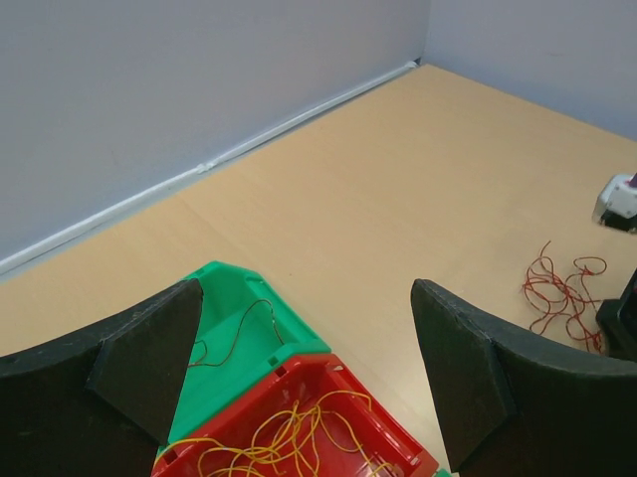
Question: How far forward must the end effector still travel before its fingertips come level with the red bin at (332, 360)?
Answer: Roughly 4.9 centimeters ahead of the tips.

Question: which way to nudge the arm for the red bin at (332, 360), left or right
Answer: Looks like right.

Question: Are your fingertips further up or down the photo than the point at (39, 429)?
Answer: The fingertips are further up in the photo.

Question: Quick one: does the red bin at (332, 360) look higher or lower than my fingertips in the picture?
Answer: In the picture, the red bin at (332, 360) appears lower than the fingertips.

